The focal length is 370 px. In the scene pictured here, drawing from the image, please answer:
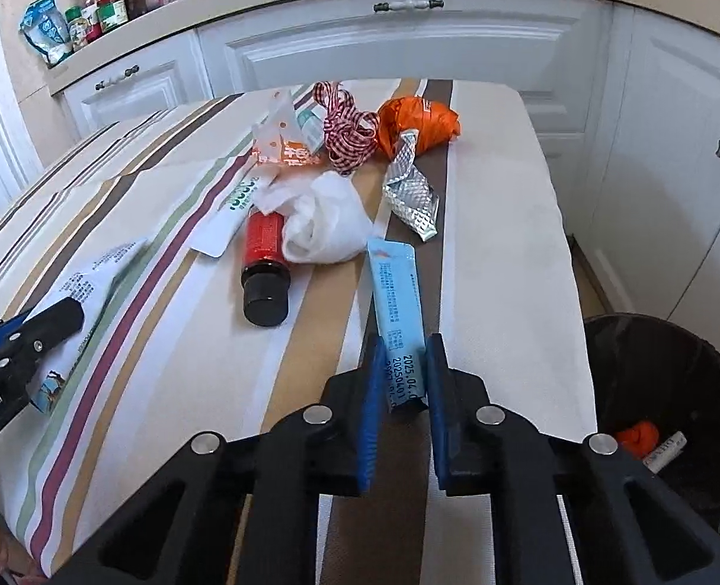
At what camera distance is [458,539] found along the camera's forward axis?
3.59 inches

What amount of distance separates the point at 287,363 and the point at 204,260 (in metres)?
0.092

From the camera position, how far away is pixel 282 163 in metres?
0.236

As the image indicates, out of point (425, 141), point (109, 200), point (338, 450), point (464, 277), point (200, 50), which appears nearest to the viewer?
point (338, 450)

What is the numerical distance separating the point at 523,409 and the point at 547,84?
71.0 cm

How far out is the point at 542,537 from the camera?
46 millimetres

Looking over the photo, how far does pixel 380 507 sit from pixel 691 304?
24.79 inches

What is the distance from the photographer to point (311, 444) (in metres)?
0.076

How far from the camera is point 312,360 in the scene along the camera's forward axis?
0.145m

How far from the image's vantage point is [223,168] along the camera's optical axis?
0.904 ft

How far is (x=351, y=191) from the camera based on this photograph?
0.532ft

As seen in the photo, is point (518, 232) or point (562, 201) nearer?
point (518, 232)

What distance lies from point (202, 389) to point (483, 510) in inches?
4.58

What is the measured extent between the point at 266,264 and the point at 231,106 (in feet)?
1.183

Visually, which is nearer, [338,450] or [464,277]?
[338,450]

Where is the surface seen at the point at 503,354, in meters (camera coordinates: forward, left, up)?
(0.132, -0.055, -0.025)

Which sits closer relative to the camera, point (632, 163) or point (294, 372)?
point (294, 372)

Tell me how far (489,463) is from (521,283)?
0.341 feet

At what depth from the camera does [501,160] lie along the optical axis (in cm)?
22.5

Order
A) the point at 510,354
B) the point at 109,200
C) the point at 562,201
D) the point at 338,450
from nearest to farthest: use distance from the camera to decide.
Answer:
the point at 338,450, the point at 510,354, the point at 109,200, the point at 562,201

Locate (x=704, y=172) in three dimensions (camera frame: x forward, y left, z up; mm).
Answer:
(342, -512, 167)

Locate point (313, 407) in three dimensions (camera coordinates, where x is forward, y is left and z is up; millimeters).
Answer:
(86, 12, -28)

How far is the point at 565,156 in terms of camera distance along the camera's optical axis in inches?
27.15
